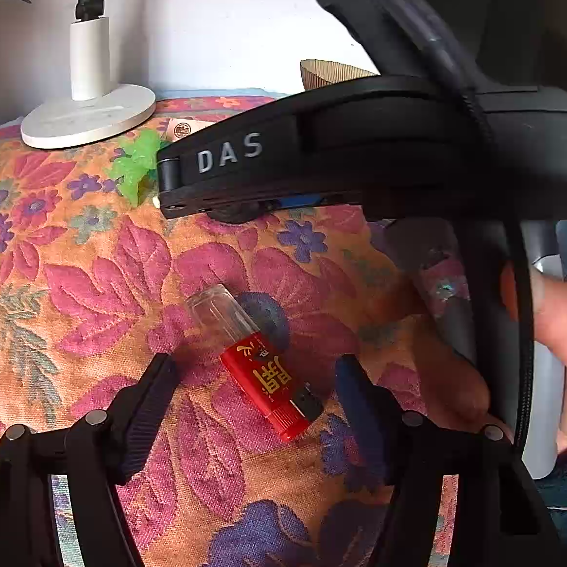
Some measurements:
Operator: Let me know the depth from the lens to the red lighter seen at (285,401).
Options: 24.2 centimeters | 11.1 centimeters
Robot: 11.1 centimeters
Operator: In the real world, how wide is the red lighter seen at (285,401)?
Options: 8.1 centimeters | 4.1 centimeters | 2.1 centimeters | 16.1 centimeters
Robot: 2.1 centimeters
